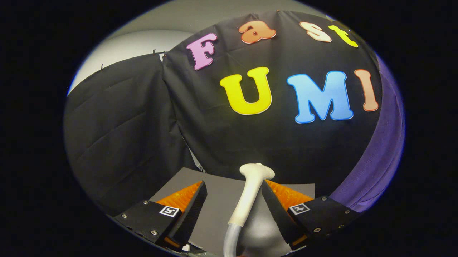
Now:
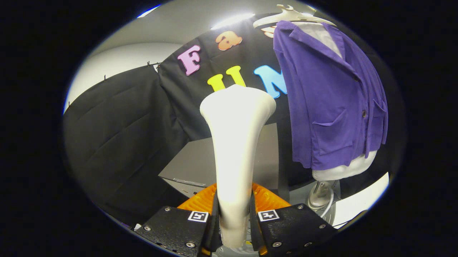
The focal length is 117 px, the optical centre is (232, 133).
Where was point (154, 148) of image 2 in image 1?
[146, 155]
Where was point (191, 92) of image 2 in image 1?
[197, 92]
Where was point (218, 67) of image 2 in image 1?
[237, 65]
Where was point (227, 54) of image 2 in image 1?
[253, 49]
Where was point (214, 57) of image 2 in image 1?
[234, 51]
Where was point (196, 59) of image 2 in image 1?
[210, 50]
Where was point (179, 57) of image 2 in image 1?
[188, 46]
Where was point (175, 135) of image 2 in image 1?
[172, 141]
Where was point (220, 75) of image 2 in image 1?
[238, 76]
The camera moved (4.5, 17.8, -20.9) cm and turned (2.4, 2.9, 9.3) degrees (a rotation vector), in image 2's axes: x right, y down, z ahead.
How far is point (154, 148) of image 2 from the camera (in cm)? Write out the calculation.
Match in image 1: (146, 155)
Lens distortion: too large to triangulate
Depth by eye: about 88.2 cm
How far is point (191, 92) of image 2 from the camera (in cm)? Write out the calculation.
Match in image 1: (197, 92)
Lens distortion: too large to triangulate
Depth by eye: about 95.2 cm
